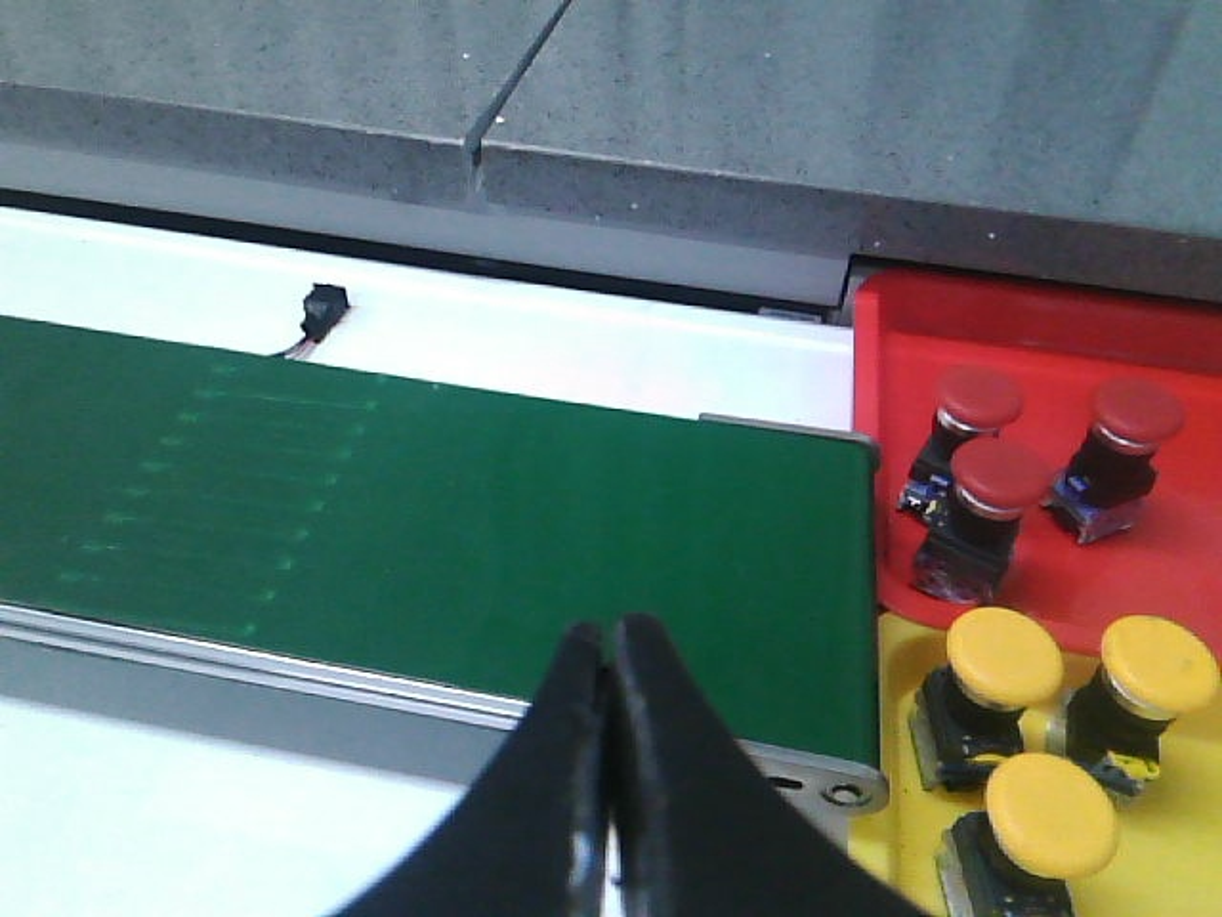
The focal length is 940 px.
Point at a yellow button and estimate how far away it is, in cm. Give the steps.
Position in the image: (1051, 812)
Edge pixels: (1010, 858), (1090, 778)
Span in pixels = sqrt((1090 - 1010)**2 + (858 - 778)**2) = 113 px
True span ~ 3.6 cm
Depth = focal length * true span / span in pixels = 940 * 3.6 / 113 = 29.9 cm
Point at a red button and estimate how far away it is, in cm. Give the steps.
Position in the image: (978, 396)
Edge pixels: (938, 397), (1022, 397)
Span in pixels = 1022 - 938 = 84 px
True span ~ 3.6 cm
Depth = focal length * true span / span in pixels = 940 * 3.6 / 84 = 40.3 cm
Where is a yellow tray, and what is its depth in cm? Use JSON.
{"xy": [1165, 870], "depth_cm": 34.4}
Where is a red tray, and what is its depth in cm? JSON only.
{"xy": [1062, 339], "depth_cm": 54.9}
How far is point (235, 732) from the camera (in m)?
0.380
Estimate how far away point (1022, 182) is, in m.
0.515
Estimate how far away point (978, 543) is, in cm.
39.6
